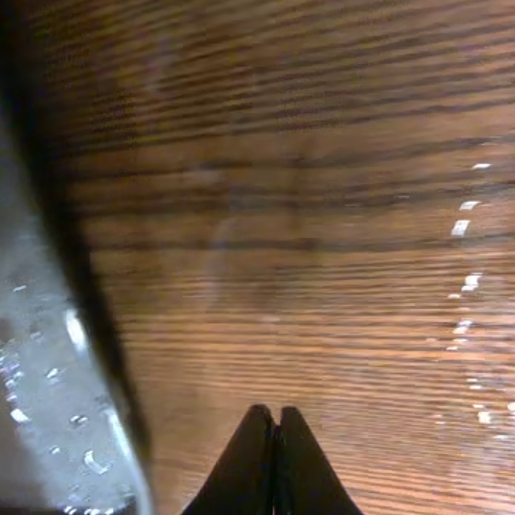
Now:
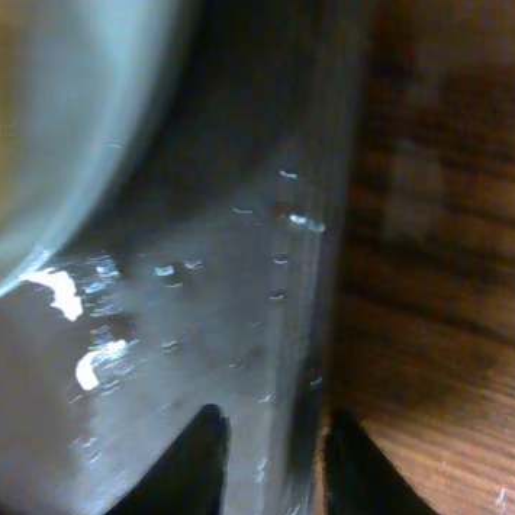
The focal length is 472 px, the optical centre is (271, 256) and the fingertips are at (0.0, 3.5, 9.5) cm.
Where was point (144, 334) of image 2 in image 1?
[17, 329]
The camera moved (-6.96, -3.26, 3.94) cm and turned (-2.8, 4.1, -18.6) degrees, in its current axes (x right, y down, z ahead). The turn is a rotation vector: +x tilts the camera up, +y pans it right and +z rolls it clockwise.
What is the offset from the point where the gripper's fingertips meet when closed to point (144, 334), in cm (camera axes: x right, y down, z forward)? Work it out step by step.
Same point in image 1: (17, 329)
Lens distortion: small
Without the rotation = (17, 329) rotated by (2.8, -4.1, 18.6) degrees = (-34, 215)
Parallax in x = -34 - 144 = -178 px
Pixels from centre = -34 - 271 = -305 px
Depth = (focal length · move right - pixels from centre · move ahead) / parallax = (472 · (-6.96) - (-305) · 3.94) / (-178) = (-3285.12 - (-1201.7)) / (-178) = -2083.42 / (-178) = 11.7 cm
Right of the camera = (x - centre x) · depth / focal length = (144 - 271) · 11.7 / 472 = -3.1 cm
Down from the camera = (y - centre y) · depth / focal length = (334 - 256) · 11.7 / 472 = 1.9 cm
From the fingertips = (right, down, depth) - fingertips = (-3.1, 1.9, 11.7) - (0.0, 3.5, 9.5) = (-3.1, -1.6, 2.2) cm
Is that point where the fingertips would close? no
